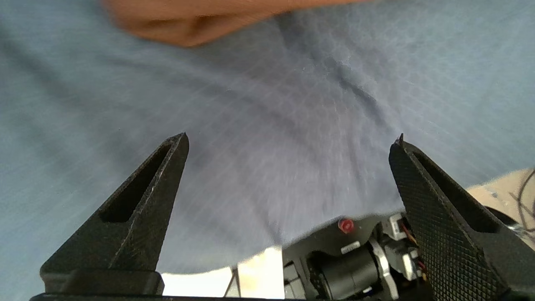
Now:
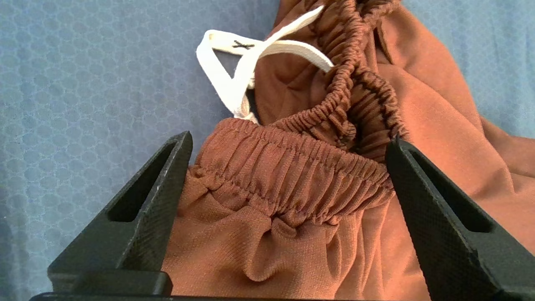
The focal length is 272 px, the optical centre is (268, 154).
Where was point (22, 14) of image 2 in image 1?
out of view
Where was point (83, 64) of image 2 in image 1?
out of view
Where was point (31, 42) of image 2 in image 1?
out of view
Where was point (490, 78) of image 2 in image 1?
out of view
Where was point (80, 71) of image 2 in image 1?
out of view
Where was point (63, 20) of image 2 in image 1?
out of view
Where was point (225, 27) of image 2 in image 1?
out of view
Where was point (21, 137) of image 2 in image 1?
out of view
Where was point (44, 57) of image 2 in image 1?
out of view
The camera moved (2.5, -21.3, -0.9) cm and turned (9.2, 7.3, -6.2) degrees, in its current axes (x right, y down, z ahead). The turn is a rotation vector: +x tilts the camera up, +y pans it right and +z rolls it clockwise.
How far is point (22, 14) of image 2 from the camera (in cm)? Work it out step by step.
Match in image 1: out of view, so can't triangulate
Depth ~ 14.8 cm
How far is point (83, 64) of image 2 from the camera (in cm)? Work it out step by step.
Match in image 1: out of view, so can't triangulate
Depth ~ 15.6 cm
